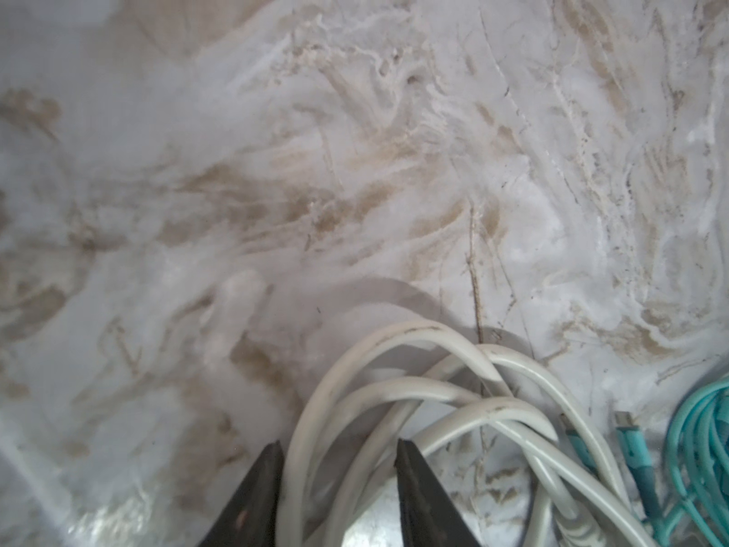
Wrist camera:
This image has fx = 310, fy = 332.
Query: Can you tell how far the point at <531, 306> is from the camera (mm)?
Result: 133
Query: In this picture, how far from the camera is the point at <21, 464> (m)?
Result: 0.068
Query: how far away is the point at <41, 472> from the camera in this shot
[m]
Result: 0.069
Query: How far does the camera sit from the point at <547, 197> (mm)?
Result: 139
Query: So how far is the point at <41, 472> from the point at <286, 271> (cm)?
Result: 7.8
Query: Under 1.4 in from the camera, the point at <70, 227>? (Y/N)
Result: N
